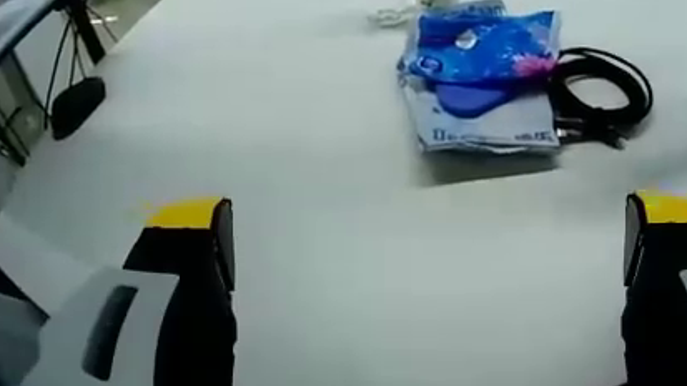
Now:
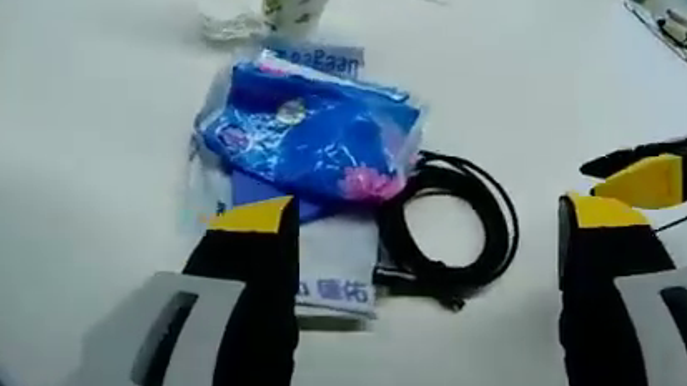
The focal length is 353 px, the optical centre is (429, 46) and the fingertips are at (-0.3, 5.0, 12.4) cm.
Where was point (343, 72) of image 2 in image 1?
[492, 13]
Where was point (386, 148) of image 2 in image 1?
[540, 40]
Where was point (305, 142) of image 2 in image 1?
[481, 54]
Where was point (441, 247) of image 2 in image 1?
[597, 101]
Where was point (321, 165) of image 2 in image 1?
[497, 63]
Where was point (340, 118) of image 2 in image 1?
[501, 34]
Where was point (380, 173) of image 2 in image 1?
[539, 57]
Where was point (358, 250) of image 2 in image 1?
[538, 112]
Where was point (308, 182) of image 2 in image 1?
[492, 75]
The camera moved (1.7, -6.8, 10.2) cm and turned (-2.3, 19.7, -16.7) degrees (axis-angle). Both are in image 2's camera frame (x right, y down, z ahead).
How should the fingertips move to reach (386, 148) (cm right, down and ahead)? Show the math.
Same point in image 1: (540, 40)
Lens distortion: small
Without the rotation = (540, 40) rotated by (2.3, -19.7, 16.7) degrees = (416, 40)
Shift in y = 40 - 148 = -108 px
Pixels from centre = 40 - 46 = -6 px
Depth = (focal length × move down - pixels from centre × move ahead) / shift = (353 × (-6.8) - (-6) × 10.2) / (-108) = (-2400.4 - (-61.2)) / (-108) = -2339.2 / (-108) = 21.7 cm
Right of the camera ≈ -2.7 cm
Down from the camera ≈ 6.6 cm
Offset = (right, down, depth) - fingertips = (-2.7, 6.6, 21.7) - (-0.3, 5.0, 12.4) = (-2.4, 1.6, 9.3) cm
Between the fingers? no
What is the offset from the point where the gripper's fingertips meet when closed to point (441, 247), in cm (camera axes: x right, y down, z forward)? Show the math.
Same point in image 1: (597, 101)
Lens distortion: too large to triangulate
Depth by eye ≈ 21.0 cm
Right of the camera ≈ 0.8 cm
Down from the camera ≈ 13.6 cm
Offset = (right, down, depth) - fingertips = (0.8, 13.6, 21.0) - (-0.3, 5.0, 12.4) = (1.1, 8.6, 8.6) cm
Between the fingers? no
